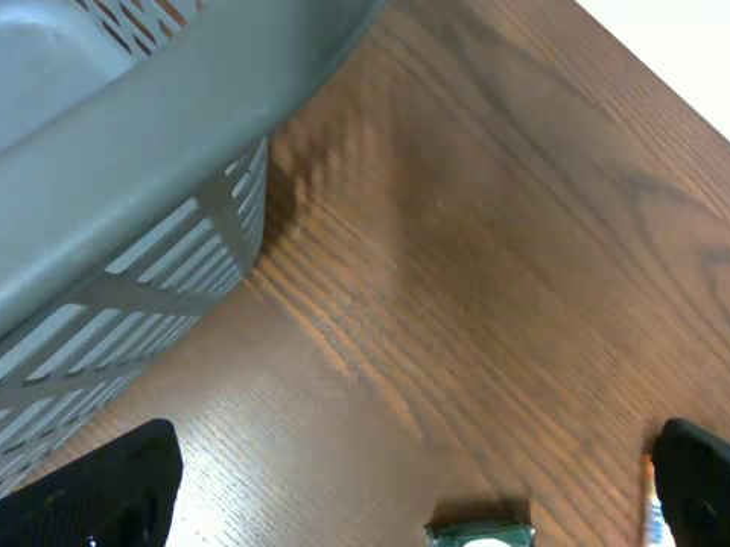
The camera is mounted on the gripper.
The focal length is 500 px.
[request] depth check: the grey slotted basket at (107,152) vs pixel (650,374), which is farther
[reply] pixel (650,374)
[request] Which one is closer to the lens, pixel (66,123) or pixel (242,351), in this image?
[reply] pixel (66,123)
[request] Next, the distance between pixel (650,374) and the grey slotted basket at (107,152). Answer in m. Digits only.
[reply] 0.379
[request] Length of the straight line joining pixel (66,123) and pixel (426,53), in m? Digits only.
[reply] 0.342
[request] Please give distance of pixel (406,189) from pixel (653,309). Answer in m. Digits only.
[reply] 0.209
